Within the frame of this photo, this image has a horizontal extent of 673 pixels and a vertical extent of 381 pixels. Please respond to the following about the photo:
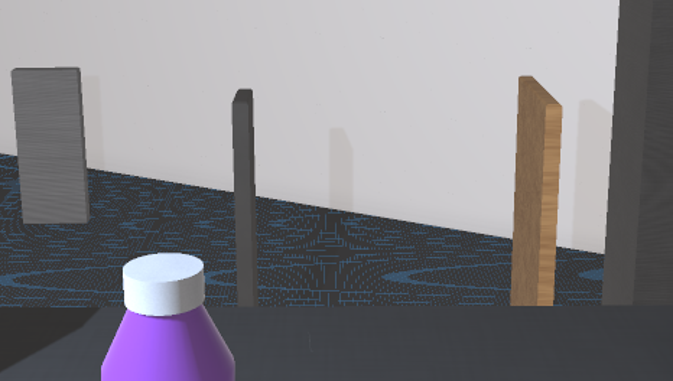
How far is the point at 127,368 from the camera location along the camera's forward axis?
38.3cm

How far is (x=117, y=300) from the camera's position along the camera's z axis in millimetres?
2854

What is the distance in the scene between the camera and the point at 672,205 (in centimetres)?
197.4

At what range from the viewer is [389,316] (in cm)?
66.7

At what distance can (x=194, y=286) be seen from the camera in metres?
0.384

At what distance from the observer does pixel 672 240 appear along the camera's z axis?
199.4 cm
